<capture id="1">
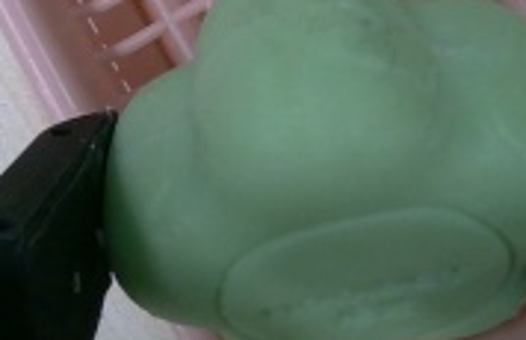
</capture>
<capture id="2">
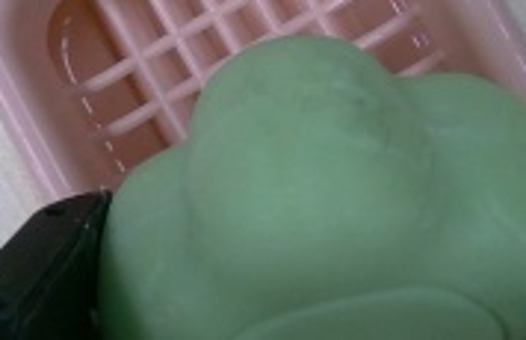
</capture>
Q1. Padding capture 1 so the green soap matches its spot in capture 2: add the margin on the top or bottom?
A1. top

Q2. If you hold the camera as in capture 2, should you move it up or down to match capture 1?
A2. down

